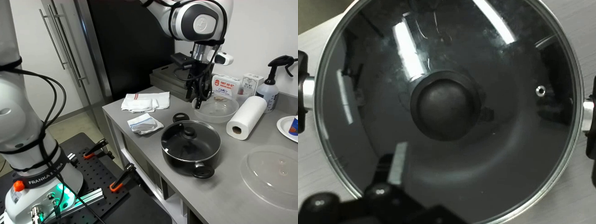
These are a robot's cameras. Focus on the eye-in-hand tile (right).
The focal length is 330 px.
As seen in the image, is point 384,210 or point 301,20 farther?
point 301,20

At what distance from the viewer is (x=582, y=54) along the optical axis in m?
0.415

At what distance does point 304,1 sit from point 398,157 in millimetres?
1426

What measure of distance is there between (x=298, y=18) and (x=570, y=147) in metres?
1.350

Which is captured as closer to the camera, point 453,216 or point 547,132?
point 453,216

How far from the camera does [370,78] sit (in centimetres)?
33.1

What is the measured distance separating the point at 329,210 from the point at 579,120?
0.260 metres

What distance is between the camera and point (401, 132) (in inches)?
12.99

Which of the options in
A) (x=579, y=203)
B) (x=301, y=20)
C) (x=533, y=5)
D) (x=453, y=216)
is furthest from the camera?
(x=301, y=20)

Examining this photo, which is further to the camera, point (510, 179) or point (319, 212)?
point (510, 179)

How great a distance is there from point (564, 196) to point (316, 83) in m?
0.326

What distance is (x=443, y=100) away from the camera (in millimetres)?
269

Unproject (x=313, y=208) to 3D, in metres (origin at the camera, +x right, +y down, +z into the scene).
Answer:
(-0.041, 0.030, 0.101)

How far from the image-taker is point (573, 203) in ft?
1.401

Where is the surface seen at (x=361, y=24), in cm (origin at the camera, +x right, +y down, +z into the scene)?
(-8.3, -8.4, 32.1)

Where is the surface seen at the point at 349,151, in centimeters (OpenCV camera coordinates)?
(-9.9, 4.0, 33.5)

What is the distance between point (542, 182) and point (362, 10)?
0.235m

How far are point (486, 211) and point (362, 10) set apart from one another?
228mm

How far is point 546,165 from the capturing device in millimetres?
319

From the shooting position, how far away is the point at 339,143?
0.334 metres

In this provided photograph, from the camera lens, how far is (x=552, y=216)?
429 millimetres

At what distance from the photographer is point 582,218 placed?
42.8 centimetres

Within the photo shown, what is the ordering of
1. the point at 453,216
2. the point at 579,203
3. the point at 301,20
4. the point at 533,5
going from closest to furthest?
the point at 453,216 < the point at 533,5 < the point at 579,203 < the point at 301,20
